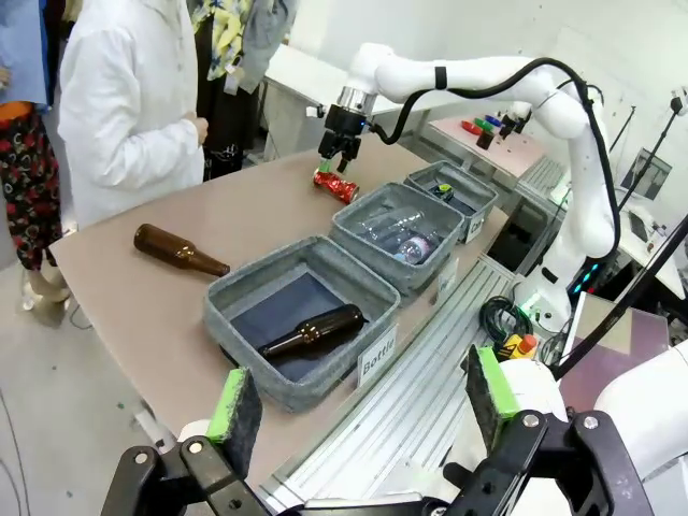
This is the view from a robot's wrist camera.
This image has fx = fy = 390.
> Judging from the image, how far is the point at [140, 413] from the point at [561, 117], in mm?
roughly 1572 mm
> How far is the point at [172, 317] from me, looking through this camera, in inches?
Its depth is about 24.0 in.
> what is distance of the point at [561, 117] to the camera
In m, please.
The camera is 0.721 m from the point at [561, 117].
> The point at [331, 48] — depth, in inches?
It's roughly 92.0 in from the lens.
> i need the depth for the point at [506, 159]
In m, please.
Estimated at 2.208 m.
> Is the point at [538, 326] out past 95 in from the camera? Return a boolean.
false
